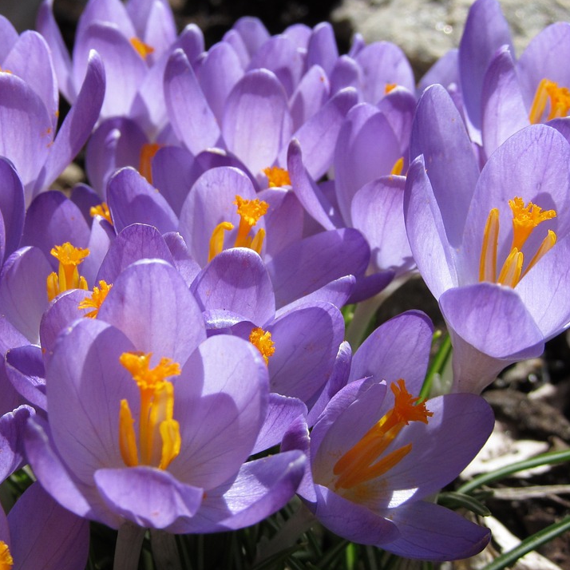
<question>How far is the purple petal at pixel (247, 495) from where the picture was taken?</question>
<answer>~24.6 centimeters.</answer>
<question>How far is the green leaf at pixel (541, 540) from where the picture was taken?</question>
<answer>~30.1 centimeters.</answer>
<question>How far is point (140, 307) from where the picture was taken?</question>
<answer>~24.5 centimeters.</answer>
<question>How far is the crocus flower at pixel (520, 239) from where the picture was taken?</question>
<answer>~27.1 centimeters.</answer>
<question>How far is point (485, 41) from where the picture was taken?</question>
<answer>~32.9 centimeters.</answer>
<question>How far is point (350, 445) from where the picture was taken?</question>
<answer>~26.8 centimeters.</answer>
